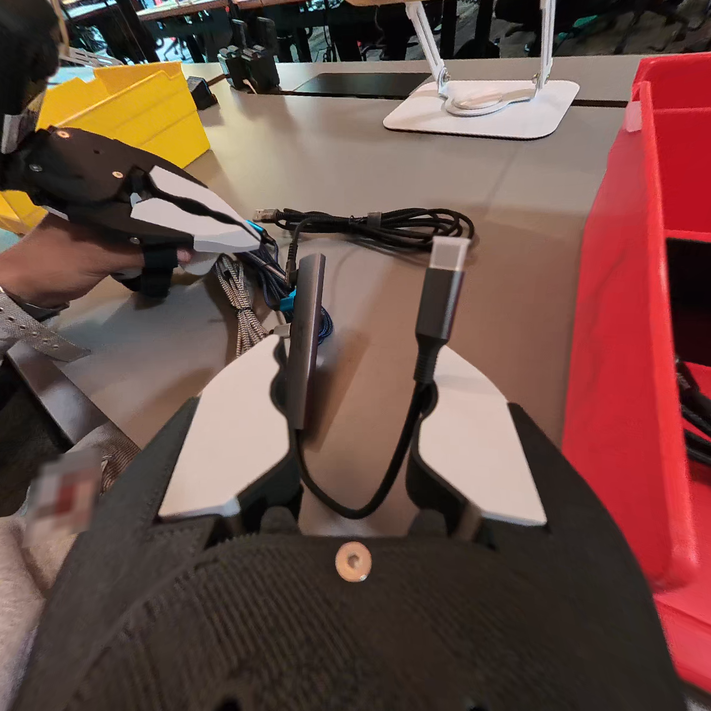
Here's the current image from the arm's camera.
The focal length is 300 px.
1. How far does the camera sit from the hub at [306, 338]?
Estimated at 19.3 centimetres.
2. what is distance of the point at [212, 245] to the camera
23.8 centimetres or so.
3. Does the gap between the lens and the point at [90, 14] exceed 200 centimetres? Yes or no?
yes
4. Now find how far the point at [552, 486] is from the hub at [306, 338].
Roughly 15.2 centimetres.
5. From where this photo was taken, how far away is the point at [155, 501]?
It's 6.3 centimetres away.
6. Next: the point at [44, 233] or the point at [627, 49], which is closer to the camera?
The point at [44, 233] is nearer.
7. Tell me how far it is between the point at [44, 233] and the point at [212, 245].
Roughly 11.5 centimetres in a straight line.
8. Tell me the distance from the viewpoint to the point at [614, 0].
Maybe 143.3 centimetres.
